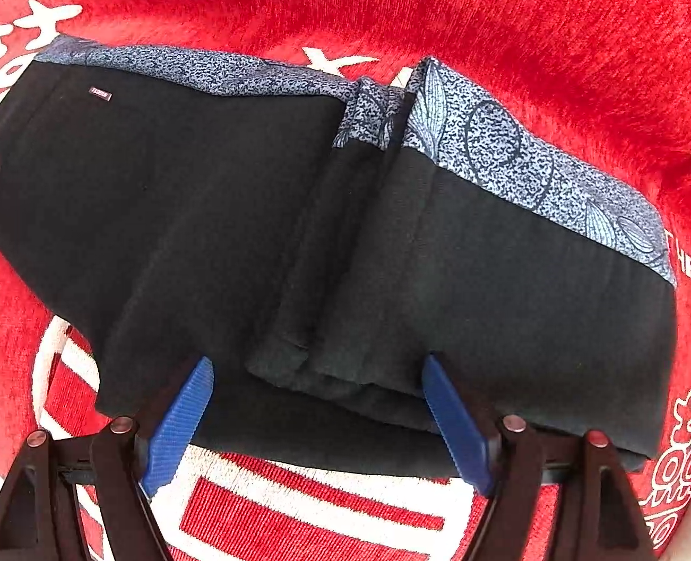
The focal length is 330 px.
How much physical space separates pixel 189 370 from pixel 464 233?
113mm

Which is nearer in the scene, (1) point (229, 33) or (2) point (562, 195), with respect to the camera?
(2) point (562, 195)

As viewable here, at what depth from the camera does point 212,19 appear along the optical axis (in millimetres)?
209

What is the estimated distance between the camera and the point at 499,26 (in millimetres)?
152

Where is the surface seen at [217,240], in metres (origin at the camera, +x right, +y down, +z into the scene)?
(-0.056, -0.017, 0.136)

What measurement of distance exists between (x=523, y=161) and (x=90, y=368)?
0.842ft

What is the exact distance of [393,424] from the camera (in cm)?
11.6

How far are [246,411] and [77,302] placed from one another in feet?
0.373

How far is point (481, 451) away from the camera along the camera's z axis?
0.068 meters

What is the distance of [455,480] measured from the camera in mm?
133

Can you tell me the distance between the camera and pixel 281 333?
116 mm

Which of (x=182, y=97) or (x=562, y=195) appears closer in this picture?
(x=562, y=195)

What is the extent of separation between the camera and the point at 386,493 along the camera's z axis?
130 millimetres

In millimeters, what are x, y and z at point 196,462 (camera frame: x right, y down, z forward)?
(-71, 91, 131)

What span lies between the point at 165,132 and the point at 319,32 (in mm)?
153

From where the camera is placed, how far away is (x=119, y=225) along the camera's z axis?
0.477 feet

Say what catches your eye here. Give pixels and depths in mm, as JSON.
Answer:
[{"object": "blue patterned waistband", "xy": [526, 159], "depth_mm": 120}]
